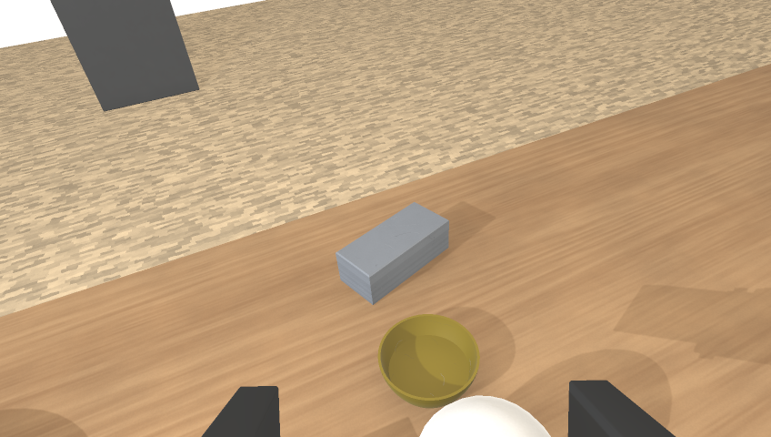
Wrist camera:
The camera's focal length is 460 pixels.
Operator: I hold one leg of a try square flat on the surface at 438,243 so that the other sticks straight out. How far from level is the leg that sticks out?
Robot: 0 degrees
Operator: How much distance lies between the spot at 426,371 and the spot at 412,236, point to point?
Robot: 8 centimeters
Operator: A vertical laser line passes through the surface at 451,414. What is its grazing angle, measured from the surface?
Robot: 50 degrees
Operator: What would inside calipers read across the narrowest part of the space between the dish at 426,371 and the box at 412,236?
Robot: 3 centimeters
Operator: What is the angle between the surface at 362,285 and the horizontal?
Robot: 90 degrees
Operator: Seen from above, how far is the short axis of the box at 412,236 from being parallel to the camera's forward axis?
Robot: 43 degrees
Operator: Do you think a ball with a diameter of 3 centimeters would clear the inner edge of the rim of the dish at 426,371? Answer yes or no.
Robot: yes
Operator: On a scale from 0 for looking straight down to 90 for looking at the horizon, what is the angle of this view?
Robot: 52 degrees
